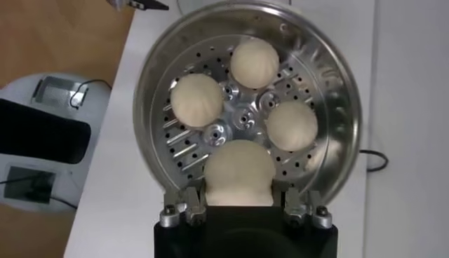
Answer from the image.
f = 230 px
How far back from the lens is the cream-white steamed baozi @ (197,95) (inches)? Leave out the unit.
12.2
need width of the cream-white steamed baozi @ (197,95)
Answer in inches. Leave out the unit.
2.8
